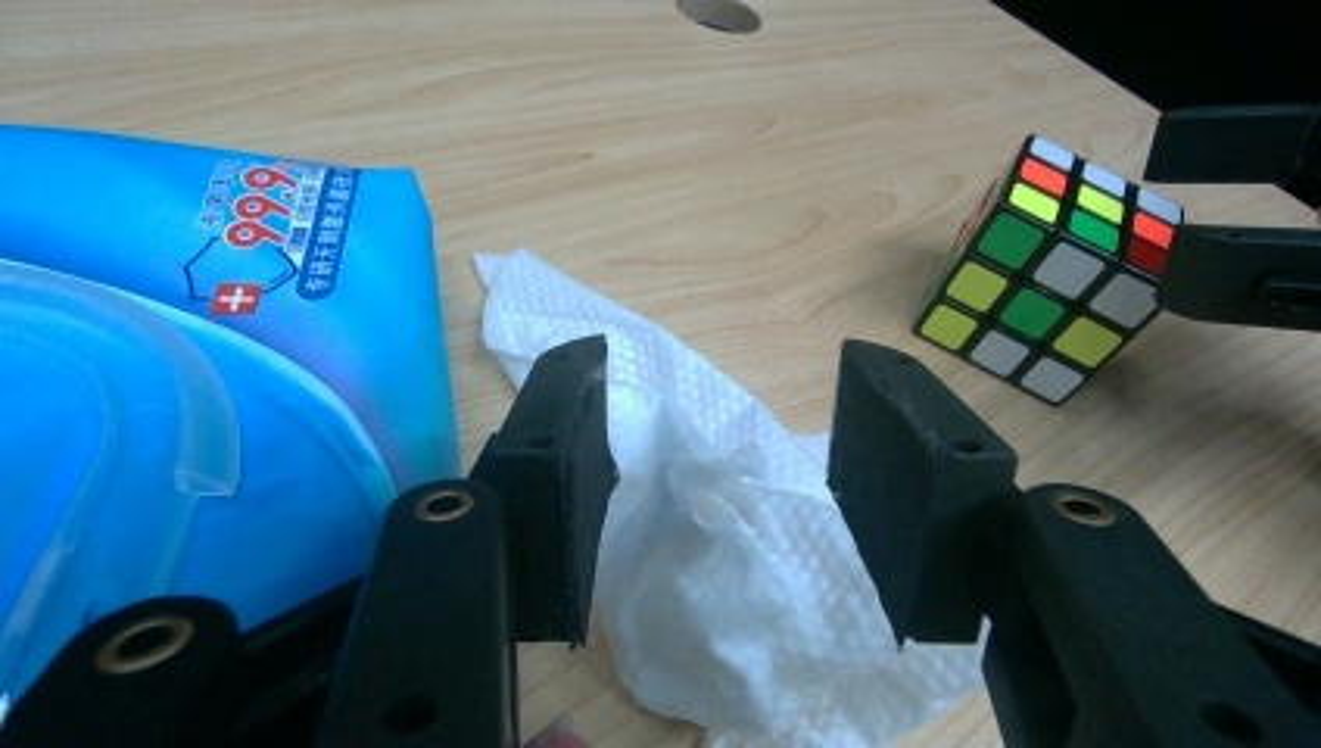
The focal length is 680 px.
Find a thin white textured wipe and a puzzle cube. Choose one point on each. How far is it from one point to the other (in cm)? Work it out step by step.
Thin white textured wipe: pixel (739, 615), depth ≈ 13.2 cm
Puzzle cube: pixel (1039, 303), depth ≈ 21.0 cm
Offset in the image plane ≈ 12.4 cm
Depth offset = 21.0 − 13.2 = 7.8 cm
Total distance = √(offset in the image plane² + depth offset²) = √(12.4² + 7.8²) = 14.6 cm
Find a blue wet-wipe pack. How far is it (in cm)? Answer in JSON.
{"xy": [225, 400], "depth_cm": 9.8}
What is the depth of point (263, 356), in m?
0.105
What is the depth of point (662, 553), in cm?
14.3
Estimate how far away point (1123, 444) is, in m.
0.227
